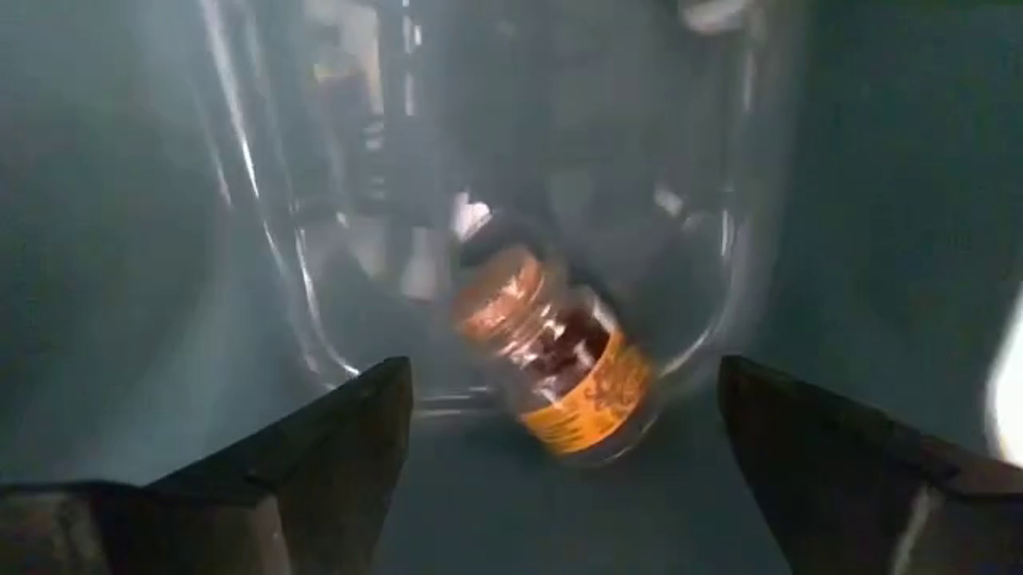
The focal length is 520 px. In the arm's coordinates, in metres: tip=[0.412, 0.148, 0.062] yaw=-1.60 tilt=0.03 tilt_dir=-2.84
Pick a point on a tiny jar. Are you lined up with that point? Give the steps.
Tiny jar: pixel (550, 366)
Spot straight below the gripper: (554, 290)
Gap right in the picture ≈ 0.000 m
Gap up in the picture ≈ -0.022 m
Picture right, in the arm's axes = (cos(yaw), sin(yaw)) = (cos(-1.60), sin(-1.60)) = (-0.029, -1.000)
Picture up, in the arm's axes = (-sin(yaw), cos(yaw)) = (1.000, -0.029)
Move = gap right · picture right + gap up · picture up = 0.000 · (-0.029, -1.000) + (-0.022) · (1.000, -0.029) = (-0.022, 0.001) m
Goal = tip + move = (0.412, 0.148) + (-0.022, 0.001) = (0.390, 0.149) m
Length of the move = √((-0.022)² + 0.001²) = 0.022 m
Lined up (within 0.02 m)? 0.022 ≥ 0.02, so no
